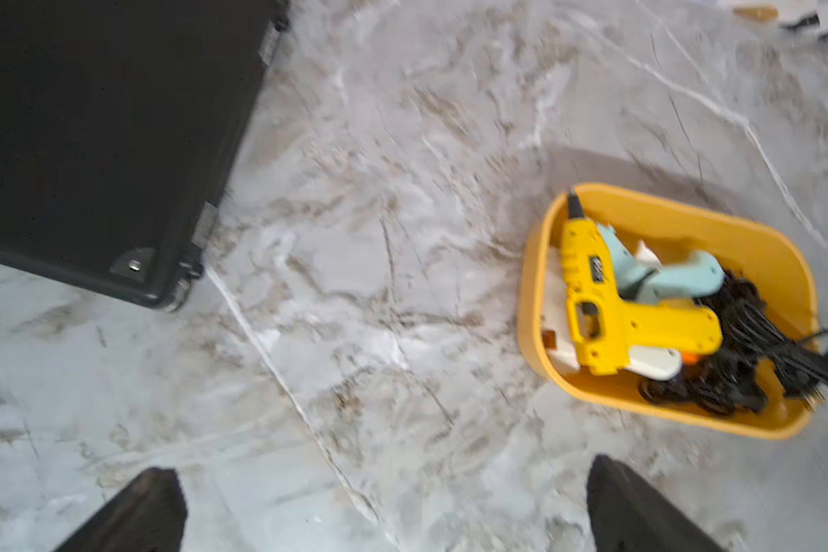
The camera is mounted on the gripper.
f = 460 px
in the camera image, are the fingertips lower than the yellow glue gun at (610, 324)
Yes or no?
Yes.
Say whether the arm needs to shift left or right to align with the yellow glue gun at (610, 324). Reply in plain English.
Compared with the jaws, the yellow glue gun at (610, 324) is off to the right.
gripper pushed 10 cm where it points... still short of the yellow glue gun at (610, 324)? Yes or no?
Yes.
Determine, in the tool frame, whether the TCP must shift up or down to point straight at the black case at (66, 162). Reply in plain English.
In the gripper frame, pointing straight at the black case at (66, 162) requires the gripper to move down.
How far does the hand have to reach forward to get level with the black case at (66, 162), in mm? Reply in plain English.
Measured along the approach axis, the fingertips are short of the black case at (66, 162) by 260 mm.
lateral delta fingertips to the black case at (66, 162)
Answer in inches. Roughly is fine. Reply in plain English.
The left/right gap between the gripper fingers and the black case at (66, 162) measures 9 in left.
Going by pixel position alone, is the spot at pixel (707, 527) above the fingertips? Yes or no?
No.
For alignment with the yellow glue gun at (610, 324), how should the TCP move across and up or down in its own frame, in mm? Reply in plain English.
The sideways and vertical offset from the gripper's axis to the yellow glue gun at (610, 324) is 167 mm right and 127 mm down.
